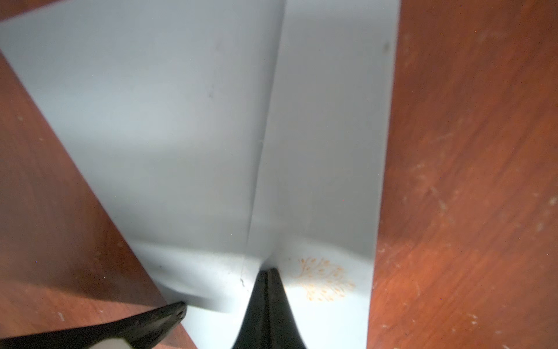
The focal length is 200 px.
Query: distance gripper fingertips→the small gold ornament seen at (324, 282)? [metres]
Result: Roughly 0.028 metres
